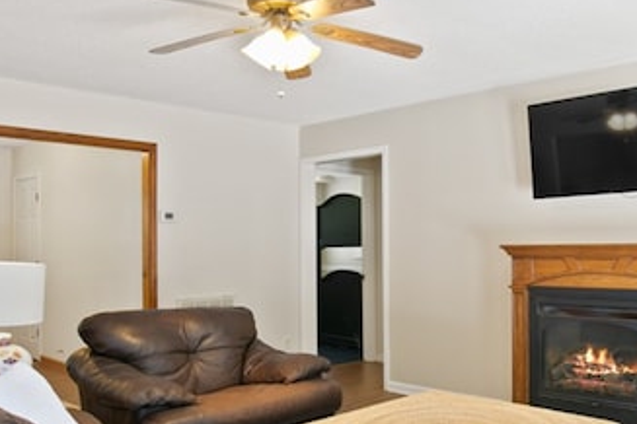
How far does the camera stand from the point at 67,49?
4.20 meters

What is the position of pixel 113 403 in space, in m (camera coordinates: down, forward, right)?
(0.90, 3.27, -0.93)

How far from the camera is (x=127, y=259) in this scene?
20.0ft

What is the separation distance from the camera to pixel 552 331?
159 inches

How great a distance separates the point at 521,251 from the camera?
415 cm

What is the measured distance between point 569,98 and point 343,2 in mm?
2190

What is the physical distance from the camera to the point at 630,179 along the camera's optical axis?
3.83 m

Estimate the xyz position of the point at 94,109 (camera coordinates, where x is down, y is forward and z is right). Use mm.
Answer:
(-739, 5329, -1607)

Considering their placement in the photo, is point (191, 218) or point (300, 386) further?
point (191, 218)

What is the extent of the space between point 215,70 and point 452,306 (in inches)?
93.4

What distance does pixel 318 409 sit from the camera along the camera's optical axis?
12.0 feet

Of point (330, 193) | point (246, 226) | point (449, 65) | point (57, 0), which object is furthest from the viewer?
point (330, 193)

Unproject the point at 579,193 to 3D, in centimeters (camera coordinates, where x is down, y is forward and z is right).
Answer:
(-12, 412, 166)

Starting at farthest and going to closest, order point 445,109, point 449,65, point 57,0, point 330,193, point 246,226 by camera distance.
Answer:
point 330,193 > point 246,226 > point 445,109 > point 449,65 > point 57,0

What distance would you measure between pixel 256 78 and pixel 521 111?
6.01ft

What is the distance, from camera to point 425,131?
17.3 ft

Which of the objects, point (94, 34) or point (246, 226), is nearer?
point (94, 34)

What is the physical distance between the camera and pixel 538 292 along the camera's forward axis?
4.06 metres

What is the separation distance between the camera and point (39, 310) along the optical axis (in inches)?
117

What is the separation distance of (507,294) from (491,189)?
0.77 m

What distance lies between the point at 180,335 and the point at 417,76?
2.25 metres

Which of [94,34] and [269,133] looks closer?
[94,34]

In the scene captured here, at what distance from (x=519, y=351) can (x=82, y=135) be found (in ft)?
11.4
